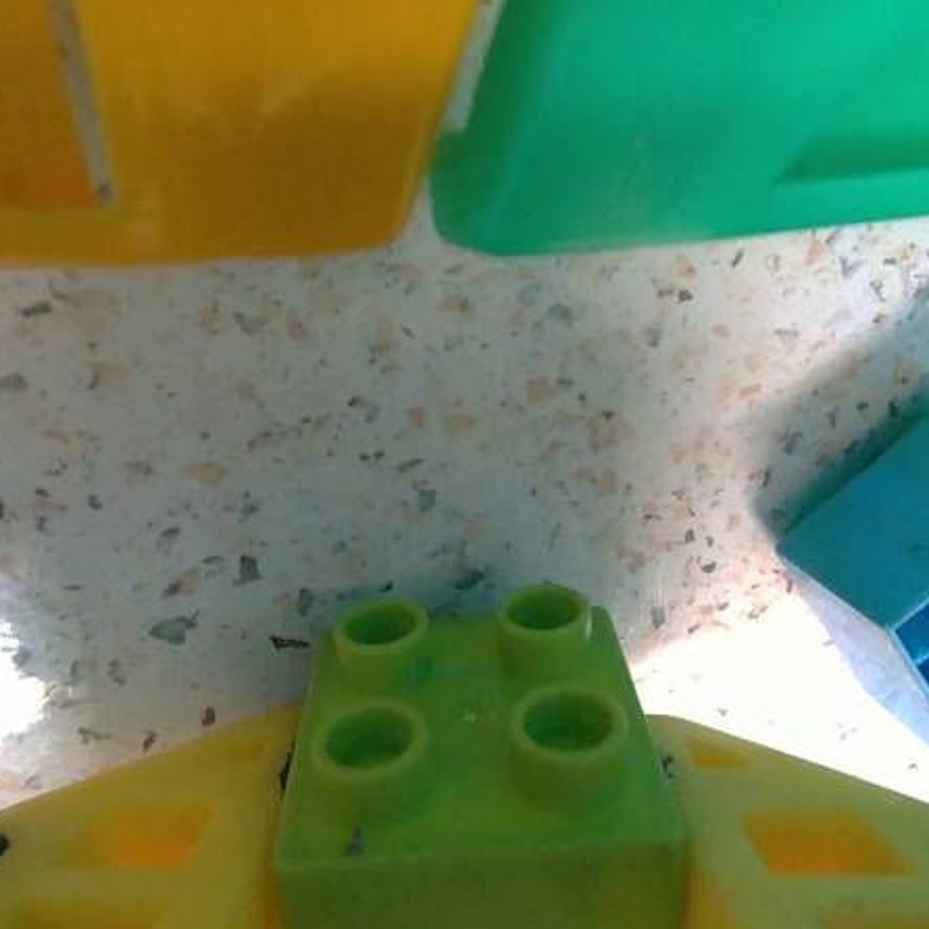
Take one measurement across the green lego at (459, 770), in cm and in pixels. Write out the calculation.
Physical span ≈ 3.2 cm
Edge pixels: (292, 770), (663, 770)
Span in pixels = 663 - 292 = 371 px
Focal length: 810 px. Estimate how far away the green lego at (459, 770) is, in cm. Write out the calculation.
Distance from the camera = focal length · physical span / span in pixels = 810 · 3.2 / 371 = 7.0 cm
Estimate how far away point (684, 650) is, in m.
0.105
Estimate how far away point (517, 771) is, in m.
0.068
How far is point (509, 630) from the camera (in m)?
0.082
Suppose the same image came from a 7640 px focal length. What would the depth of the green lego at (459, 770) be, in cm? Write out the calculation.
Distance from the camera = focal length · physical span / span in pixels = 7640 · 3.2 / 371 = 65.9 cm
